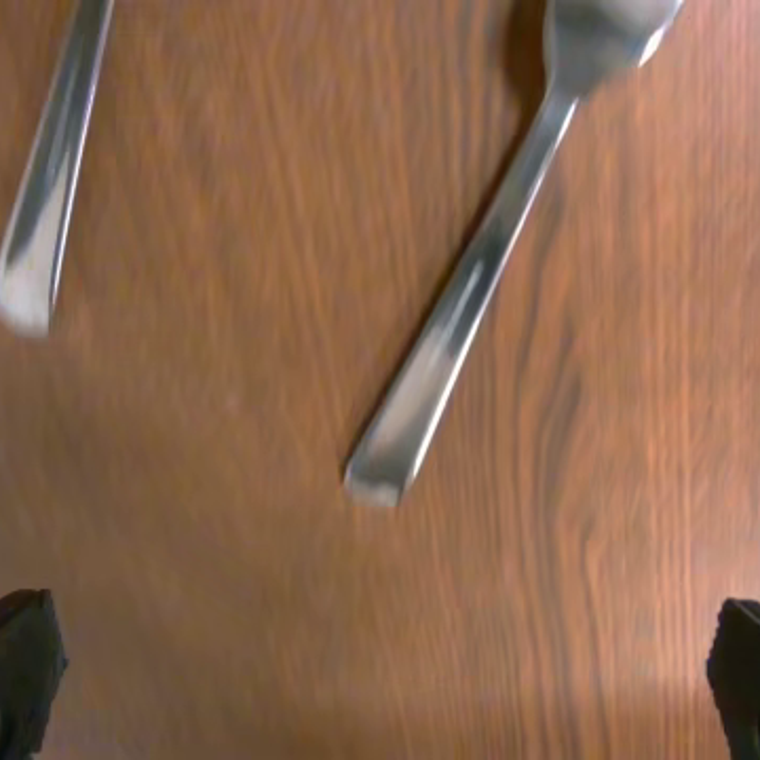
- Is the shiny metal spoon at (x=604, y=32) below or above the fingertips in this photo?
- Above.
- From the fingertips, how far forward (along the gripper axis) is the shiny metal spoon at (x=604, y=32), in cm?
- 9.2 cm.
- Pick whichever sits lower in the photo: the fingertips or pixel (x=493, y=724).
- Pixel (x=493, y=724).
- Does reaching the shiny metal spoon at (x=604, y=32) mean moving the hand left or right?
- Right.
